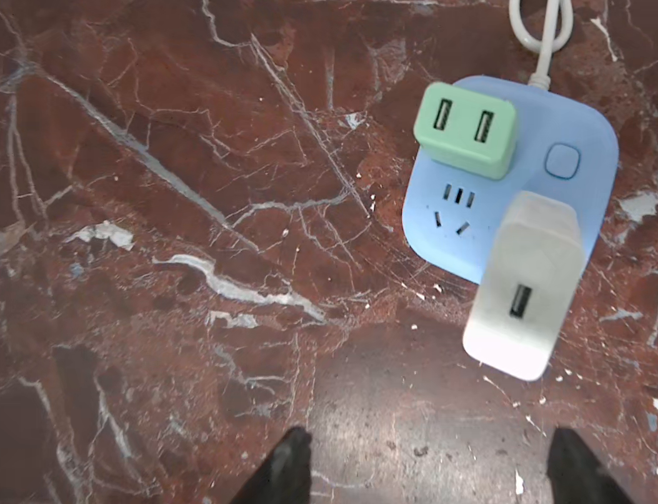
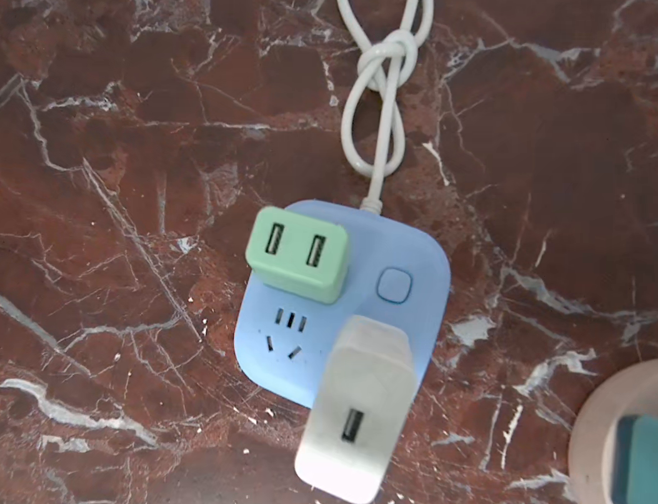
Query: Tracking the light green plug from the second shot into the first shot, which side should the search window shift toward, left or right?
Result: Right
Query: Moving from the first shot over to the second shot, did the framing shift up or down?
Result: Up
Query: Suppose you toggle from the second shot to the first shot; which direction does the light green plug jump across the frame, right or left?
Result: Right
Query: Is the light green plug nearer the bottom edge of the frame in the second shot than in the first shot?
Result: Yes
